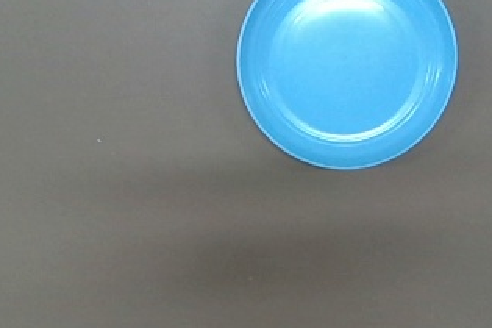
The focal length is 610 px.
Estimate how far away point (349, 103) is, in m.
0.567
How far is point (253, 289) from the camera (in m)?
0.608
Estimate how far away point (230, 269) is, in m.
0.605
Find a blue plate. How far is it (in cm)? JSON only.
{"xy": [345, 46], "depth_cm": 55.8}
